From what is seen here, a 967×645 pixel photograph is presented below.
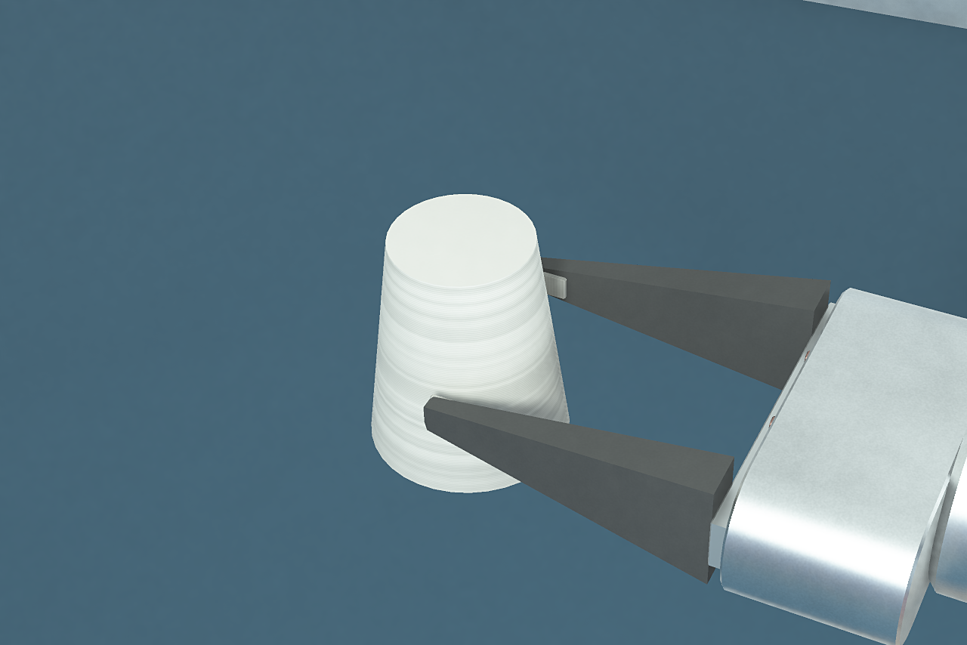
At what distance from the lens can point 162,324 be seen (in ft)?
8.078

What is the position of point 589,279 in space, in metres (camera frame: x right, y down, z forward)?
(0.037, -0.015, 0.631)

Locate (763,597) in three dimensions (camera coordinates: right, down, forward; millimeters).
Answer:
(84, 83, 537)

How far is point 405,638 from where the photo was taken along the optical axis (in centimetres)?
205.2

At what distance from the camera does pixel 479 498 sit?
2227mm

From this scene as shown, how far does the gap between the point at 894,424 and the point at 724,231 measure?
7.018 ft

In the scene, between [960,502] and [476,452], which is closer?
[960,502]

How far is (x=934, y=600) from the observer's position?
6.963 ft

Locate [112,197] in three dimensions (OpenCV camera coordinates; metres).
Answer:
(-0.556, -0.187, 2.682)

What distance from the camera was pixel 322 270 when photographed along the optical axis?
2.565m

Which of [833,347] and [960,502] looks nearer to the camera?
[960,502]

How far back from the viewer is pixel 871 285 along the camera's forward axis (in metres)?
2.578

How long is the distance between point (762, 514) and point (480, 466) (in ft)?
0.399

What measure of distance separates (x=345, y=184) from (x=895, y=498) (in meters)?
2.244

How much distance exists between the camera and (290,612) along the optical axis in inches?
81.76

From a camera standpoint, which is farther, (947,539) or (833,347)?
(833,347)

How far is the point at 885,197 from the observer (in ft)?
9.006

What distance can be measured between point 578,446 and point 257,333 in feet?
6.321

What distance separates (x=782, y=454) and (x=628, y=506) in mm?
51

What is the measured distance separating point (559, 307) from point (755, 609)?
23.14 inches

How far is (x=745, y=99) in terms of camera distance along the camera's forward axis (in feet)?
9.660
